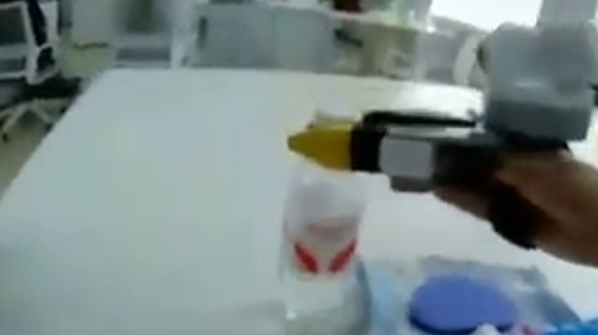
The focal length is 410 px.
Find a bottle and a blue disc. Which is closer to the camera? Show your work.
Bottle: at (328, 200), depth ≈ 26.9 cm
Blue disc: at (451, 304), depth ≈ 37.1 cm
Compare the depths: 26.9 < 37.1
Answer: bottle
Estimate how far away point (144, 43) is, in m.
2.111
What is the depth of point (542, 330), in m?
0.335
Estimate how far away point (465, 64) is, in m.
3.059
